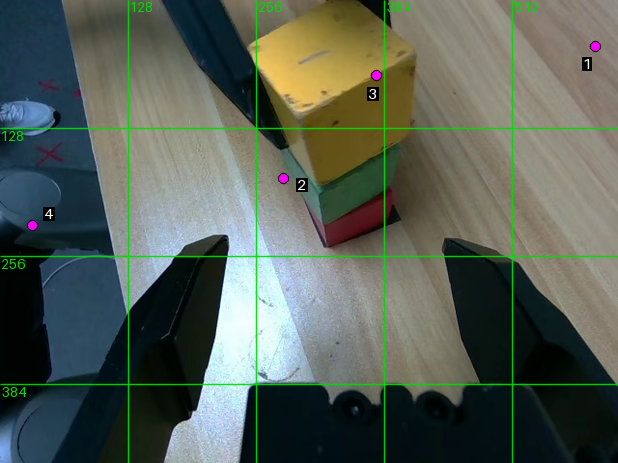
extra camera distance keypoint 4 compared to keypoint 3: 27.5 cm
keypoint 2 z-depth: 25.3 cm
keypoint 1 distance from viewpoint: 26.1 cm
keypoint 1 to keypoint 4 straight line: 51.8 cm
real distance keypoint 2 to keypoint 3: 14.0 cm
